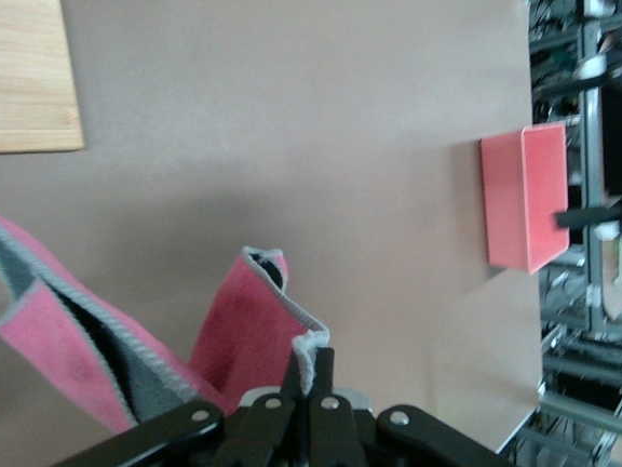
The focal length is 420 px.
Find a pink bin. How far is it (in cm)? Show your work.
Pixel: (523, 162)
Edge pixels: (522, 131), (531, 272)
Span in pixels = sqrt((531 - 522)^2 + (272 - 131)^2) = 141 px
Real span ≈ 31.1 cm
Depth = focal length * real span / span in pixels = 420 * 31.1 / 141 = 92.6 cm
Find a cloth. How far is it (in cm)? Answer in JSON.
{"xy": [86, 346], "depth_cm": 16.9}
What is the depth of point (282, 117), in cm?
58.6
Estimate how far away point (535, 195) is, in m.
1.02
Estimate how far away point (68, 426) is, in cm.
41.6
